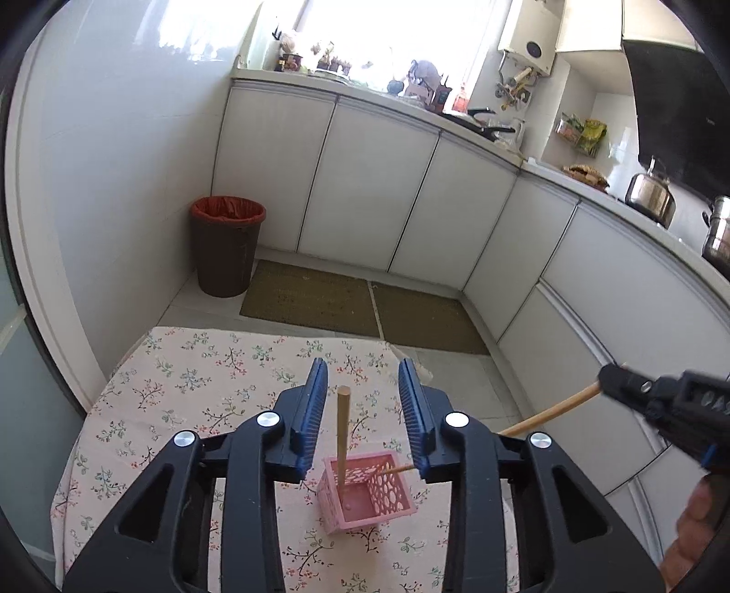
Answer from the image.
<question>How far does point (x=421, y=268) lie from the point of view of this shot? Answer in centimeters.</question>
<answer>125.3 cm.</answer>
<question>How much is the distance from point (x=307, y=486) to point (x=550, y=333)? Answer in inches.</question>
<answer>33.1 in.</answer>
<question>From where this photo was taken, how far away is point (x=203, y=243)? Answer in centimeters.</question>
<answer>77.6 cm.</answer>
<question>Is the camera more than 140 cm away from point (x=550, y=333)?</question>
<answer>No.</answer>
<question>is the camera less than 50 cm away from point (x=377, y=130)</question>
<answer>No.</answer>
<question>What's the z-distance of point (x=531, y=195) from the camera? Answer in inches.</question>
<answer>36.4 in.</answer>
